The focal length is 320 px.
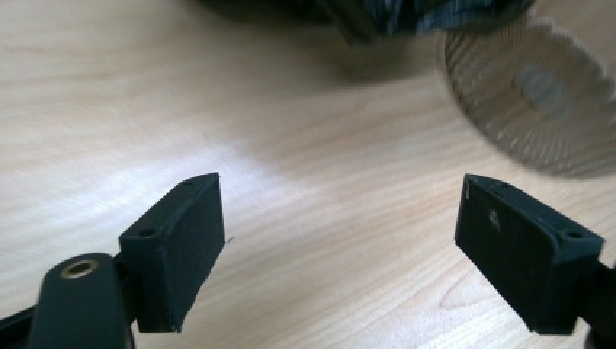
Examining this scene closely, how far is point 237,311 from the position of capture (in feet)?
0.495

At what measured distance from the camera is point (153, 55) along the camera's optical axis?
0.642 feet

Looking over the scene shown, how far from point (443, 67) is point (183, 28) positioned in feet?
0.625

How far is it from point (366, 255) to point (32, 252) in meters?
0.162

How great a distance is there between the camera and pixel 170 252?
6.8 centimetres

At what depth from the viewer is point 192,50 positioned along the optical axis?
203 millimetres

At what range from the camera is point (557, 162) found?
228mm

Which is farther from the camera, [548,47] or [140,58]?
[548,47]

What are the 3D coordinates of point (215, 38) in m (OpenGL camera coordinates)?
(-0.062, 0.092, -0.210)

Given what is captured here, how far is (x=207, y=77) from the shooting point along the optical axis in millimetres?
197

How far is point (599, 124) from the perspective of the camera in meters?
0.252

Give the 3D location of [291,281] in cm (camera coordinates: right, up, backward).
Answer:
(-0.9, -5.4, -16.1)

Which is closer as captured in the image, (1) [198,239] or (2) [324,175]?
(1) [198,239]

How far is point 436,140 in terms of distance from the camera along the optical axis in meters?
0.213

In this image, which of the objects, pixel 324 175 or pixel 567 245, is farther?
pixel 324 175

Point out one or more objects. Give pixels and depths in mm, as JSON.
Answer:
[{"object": "bag", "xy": [406, 15], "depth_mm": 128}, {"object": "bin", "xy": [531, 109], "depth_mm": 243}]

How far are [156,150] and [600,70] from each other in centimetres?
36.7
